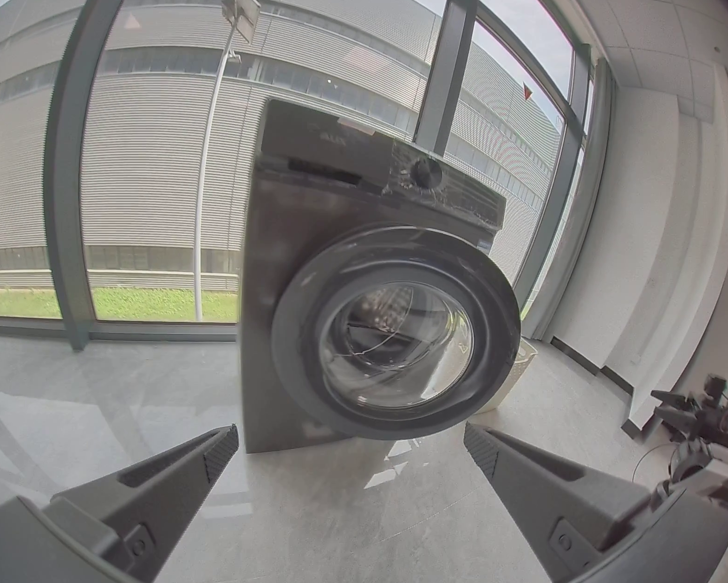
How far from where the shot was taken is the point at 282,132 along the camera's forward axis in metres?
0.295

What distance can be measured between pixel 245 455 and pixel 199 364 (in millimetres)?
457

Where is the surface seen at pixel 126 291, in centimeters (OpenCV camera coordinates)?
(-103.5, -1.9, 76.8)

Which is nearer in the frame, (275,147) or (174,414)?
(275,147)

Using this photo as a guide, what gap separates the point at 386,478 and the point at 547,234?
2.205 meters

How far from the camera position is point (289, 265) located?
39.4 cm

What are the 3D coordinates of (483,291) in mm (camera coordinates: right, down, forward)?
(200, -2, 384)

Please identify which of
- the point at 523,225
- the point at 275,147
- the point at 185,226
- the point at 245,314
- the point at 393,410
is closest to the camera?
the point at 275,147

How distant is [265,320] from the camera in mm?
416

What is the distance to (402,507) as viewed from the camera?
1.764 ft

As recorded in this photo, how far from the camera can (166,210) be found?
748mm

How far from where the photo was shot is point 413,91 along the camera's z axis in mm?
964

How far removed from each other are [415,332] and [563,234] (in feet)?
6.758

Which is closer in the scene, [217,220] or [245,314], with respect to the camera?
[245,314]

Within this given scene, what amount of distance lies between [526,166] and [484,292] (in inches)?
66.81

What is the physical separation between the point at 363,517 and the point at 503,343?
57.6 cm

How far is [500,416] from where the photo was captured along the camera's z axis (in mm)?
1004

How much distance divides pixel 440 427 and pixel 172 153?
122.4 centimetres

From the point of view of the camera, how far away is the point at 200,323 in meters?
0.986

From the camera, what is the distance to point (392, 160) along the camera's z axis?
1.267ft

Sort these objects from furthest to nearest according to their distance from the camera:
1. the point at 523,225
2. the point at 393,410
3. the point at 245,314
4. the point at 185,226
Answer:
the point at 523,225, the point at 185,226, the point at 393,410, the point at 245,314

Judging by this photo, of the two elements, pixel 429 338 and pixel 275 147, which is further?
pixel 429 338

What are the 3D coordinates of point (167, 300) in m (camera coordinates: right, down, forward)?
(-0.875, 0.028, 0.879)
